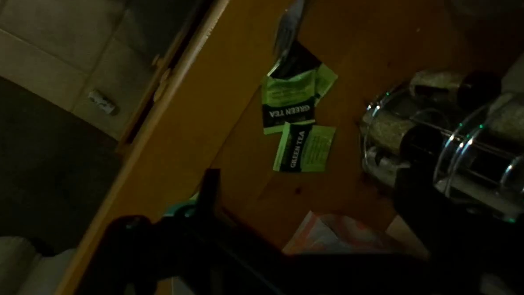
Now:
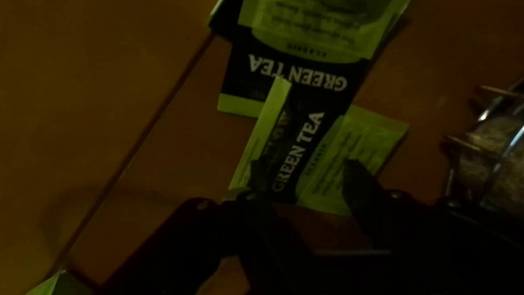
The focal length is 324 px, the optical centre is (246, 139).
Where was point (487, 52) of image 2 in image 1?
[371, 77]
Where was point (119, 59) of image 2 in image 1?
[227, 97]
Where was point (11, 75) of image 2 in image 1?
[189, 107]
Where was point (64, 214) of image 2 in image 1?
[203, 164]
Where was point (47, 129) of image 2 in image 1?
[199, 127]
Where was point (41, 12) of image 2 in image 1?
[201, 84]
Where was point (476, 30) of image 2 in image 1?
[364, 69]
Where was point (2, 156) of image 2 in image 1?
[182, 140]
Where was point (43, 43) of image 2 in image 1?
[200, 95]
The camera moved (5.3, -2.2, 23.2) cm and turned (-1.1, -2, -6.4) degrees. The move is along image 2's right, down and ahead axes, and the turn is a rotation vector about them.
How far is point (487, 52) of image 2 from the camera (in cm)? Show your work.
Same point in image 1: (371, 77)
Lens distortion: small
Corrected for the turn = (371, 77) rotated by (1.1, 2, 6.4) degrees = (391, 85)
Parallax in x = 391 − 487 = -96 px
Pixels from centre = 391 − 246 = 145 px
Depth = (focal length × move right − pixels from centre × move ahead) / parallax = (324 × 5.3 − 145 × 23.2) / (-96) = (1717.2 − 3364) / (-96) = -1646.8 / (-96) = 17.2 cm
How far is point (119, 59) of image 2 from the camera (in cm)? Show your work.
Same point in image 1: (227, 97)
Lens distortion: small
Corrected for the turn = (227, 97) rotated by (1.1, 2, 6.4) degrees = (243, 89)
Parallax in x = 243 − 119 = 124 px
Pixels from centre = 243 − 246 = -3 px
Depth = (focal length × move right − pixels from centre × move ahead) / parallax = (324 × 5.3 − (-3) × 23.2) / 124 = (1717.2 − (-69.6)) / 124 = 1786.8 / 124 = 14.4 cm
